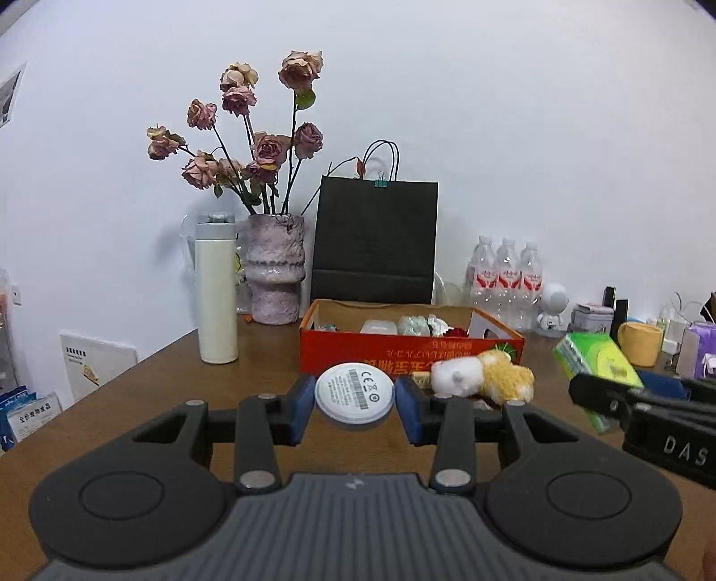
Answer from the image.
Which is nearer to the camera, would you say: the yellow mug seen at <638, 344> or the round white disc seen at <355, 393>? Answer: Of the two, the yellow mug seen at <638, 344> and the round white disc seen at <355, 393>, the one nearest the camera is the round white disc.
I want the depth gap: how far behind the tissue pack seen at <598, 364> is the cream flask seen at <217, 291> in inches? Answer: The cream flask seen at <217, 291> is more remote from the camera than the tissue pack seen at <598, 364> by 12.2 in.
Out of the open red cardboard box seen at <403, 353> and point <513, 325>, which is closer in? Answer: Of point <513, 325> and the open red cardboard box seen at <403, 353>, the one nearer the lens is the open red cardboard box seen at <403, 353>.
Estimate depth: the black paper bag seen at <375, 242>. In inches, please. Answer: The depth of the black paper bag seen at <375, 242> is 26.8 in.
